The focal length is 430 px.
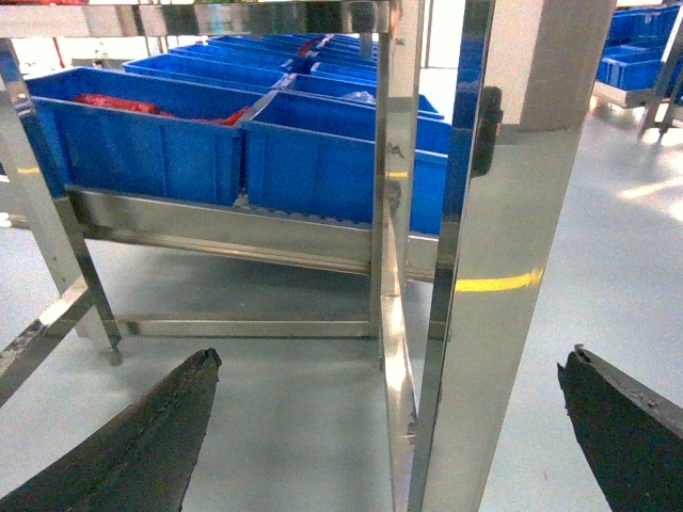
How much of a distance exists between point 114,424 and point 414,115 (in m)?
0.654

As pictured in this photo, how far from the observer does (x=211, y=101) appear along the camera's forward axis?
108.8 cm

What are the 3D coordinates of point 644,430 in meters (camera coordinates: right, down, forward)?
(0.052, 0.029, 0.074)

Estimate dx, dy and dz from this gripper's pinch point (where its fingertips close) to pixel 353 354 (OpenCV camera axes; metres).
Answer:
(0.004, 0.174, 0.845)

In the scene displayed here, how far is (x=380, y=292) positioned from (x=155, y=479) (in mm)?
753

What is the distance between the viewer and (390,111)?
25.86 inches

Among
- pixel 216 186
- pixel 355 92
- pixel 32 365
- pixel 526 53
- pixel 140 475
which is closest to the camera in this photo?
pixel 140 475

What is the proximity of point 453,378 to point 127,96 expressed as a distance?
118.6cm

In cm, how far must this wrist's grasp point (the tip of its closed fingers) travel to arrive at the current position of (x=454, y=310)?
9.6

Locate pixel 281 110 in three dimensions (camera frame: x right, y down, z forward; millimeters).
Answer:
(-169, -395, 1086)

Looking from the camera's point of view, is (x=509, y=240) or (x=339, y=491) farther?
(x=339, y=491)

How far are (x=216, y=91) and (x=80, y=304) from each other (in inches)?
24.06

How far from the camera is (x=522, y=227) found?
0.557 ft

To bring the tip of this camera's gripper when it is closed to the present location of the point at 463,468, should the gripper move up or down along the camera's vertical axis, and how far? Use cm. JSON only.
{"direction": "down", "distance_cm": 10.1}

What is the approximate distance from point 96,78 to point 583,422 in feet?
4.244

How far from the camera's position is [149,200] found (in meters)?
0.841

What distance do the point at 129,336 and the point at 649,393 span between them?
1.060m

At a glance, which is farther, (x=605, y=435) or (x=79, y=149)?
(x=79, y=149)

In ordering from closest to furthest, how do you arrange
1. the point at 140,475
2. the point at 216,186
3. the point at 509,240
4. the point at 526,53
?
the point at 140,475
the point at 526,53
the point at 509,240
the point at 216,186

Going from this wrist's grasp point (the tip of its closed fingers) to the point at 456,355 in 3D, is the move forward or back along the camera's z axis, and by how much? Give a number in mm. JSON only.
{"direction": "forward", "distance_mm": 101}

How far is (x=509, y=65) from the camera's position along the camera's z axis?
138 mm

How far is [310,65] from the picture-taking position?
1941mm

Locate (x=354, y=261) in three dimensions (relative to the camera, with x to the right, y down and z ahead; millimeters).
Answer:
(15, -8, 903)

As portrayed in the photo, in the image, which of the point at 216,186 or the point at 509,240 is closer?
the point at 509,240

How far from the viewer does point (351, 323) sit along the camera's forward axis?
925mm

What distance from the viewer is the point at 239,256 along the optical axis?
0.900m

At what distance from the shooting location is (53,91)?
0.952 m
